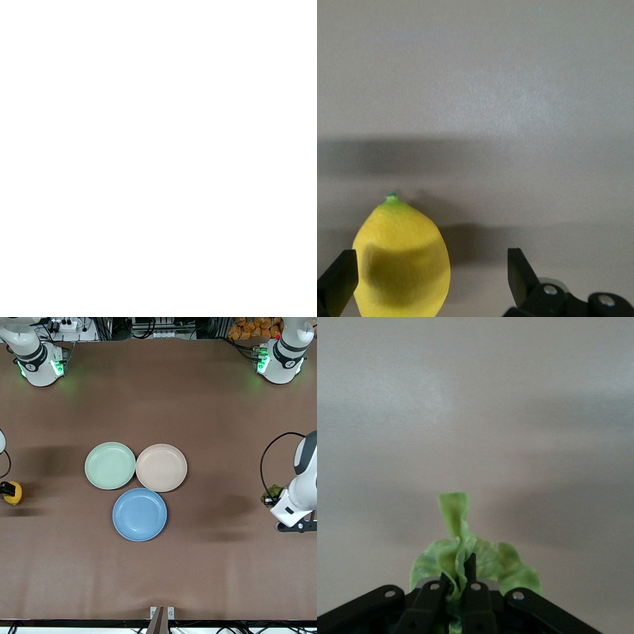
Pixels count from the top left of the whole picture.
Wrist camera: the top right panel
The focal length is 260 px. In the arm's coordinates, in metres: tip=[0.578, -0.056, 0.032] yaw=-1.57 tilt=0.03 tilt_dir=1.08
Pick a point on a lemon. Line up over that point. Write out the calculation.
Lemon: at (404, 257)
Where the gripper would land: (433, 252)
Error right in the image ~ -0.016 m
Error up in the image ~ 0.003 m
Image right, in the arm's axes = (cos(yaw), sin(yaw)) = (cos(-1.57), sin(-1.57)) = (0.001, -1.000)
Image up, in the arm's axes = (-sin(yaw), cos(yaw)) = (1.000, 0.001)
Move = error right * image right + error up * image up = -0.016 * (0.001, -1.000) + 0.003 * (1.000, 0.001) = (0.003, 0.016) m
Goal = tip + move = (0.578, -0.056) + (0.003, 0.016) = (0.581, -0.040) m
Length of the move = sqrt(0.003**2 + 0.016**2) = 0.016 m
Already lined up (within 0.02 m)? 0.016 < 0.02, so yes
